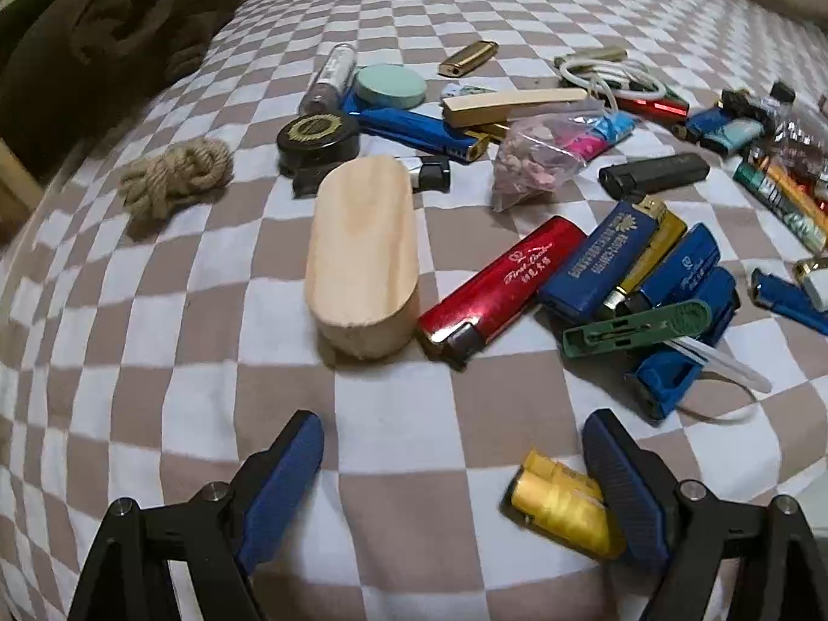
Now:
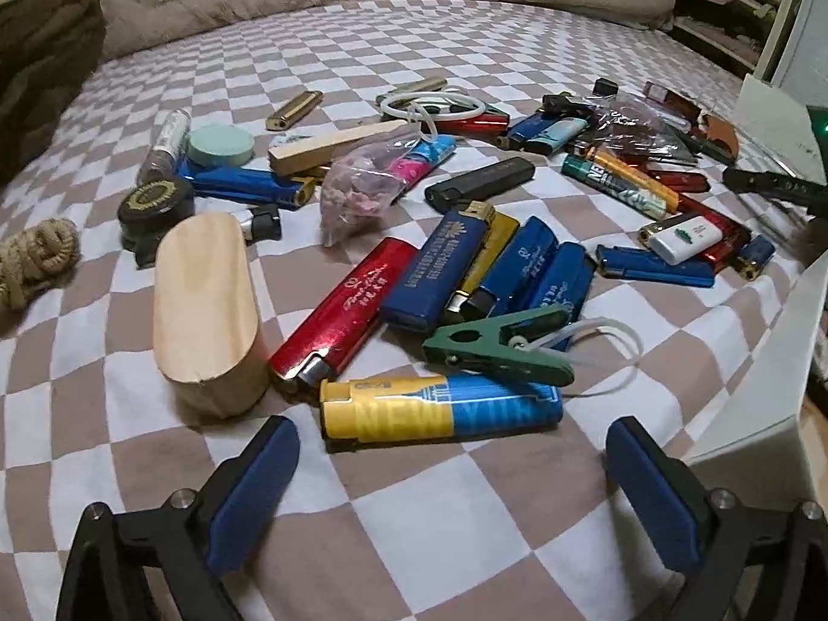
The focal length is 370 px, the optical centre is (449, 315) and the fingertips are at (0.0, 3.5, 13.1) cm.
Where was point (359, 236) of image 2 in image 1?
[528, 205]
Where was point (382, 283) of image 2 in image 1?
[545, 263]
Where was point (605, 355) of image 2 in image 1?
[735, 387]
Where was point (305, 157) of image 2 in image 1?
[481, 112]
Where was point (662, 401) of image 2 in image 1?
[768, 451]
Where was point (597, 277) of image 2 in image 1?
[747, 304]
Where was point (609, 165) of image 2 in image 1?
[779, 183]
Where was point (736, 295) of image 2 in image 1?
out of view
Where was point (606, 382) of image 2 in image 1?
[732, 414]
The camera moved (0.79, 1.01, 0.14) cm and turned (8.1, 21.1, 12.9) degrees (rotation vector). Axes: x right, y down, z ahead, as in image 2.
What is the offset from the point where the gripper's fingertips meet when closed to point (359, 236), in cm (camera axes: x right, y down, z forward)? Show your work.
In image 1: (528, 205)
Lens distortion: too large to triangulate
Depth ≈ 17.2 cm
Right of the camera ≈ -4.3 cm
Down from the camera ≈ -3.8 cm
From the fingertips = (right, down, depth) − fingertips = (-4.3, -3.8, 17.2) − (0.0, 3.5, 13.1) = (-4.3, -7.3, 4.1) cm
Between the fingers? no
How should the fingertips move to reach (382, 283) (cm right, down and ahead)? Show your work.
In image 1: (545, 263)
Lens distortion: too large to triangulate
Depth ≈ 14.1 cm
Right of the camera = (x − centre x) × depth ÷ focal length = (382 − 449) × 14.1 ÷ 370 = -2.6 cm
Down from the camera = (y − centre y) × depth ÷ focal length = (283 − 315) × 14.1 ÷ 370 = -1.2 cm
From the fingertips = (right, down, depth) − fingertips = (-2.6, -1.2, 14.1) − (0.0, 3.5, 13.1) = (-2.6, -4.7, 1.0) cm
Between the fingers? no
